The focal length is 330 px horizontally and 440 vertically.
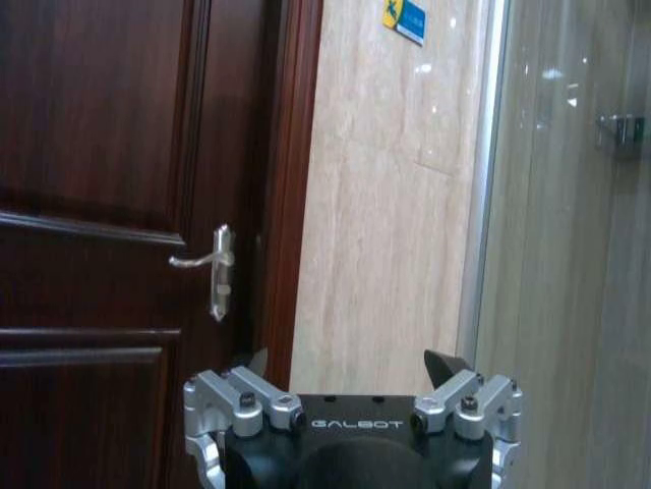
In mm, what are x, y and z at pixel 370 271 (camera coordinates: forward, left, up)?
(721, -84, -34)

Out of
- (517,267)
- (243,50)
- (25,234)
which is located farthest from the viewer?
(517,267)

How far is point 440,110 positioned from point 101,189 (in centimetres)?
72.9

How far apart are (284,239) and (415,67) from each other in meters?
0.444

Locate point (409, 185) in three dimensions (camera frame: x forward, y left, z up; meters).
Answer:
(0.769, -0.179, 0.111)

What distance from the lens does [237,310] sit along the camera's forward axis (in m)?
0.662

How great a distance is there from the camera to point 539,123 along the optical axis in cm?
99.8

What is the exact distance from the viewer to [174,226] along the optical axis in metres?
0.617

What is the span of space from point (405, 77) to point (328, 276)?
38.6 centimetres

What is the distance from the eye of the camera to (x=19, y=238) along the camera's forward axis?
513 millimetres

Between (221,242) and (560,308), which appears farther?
(560,308)

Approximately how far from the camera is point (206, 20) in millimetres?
628

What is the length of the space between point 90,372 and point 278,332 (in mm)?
320

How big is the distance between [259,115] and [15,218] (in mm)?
412

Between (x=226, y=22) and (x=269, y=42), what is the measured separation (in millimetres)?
85

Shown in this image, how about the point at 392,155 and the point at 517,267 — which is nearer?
the point at 392,155

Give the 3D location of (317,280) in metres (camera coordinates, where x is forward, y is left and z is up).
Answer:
(0.662, 0.027, -0.045)

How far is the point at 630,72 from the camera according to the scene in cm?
120.1

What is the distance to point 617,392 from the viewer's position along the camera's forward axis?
3.854 ft

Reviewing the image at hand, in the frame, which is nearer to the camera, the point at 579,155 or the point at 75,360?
the point at 75,360

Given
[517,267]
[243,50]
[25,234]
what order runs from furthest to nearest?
[517,267]
[243,50]
[25,234]

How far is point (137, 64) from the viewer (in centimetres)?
58.1

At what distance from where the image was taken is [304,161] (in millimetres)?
621
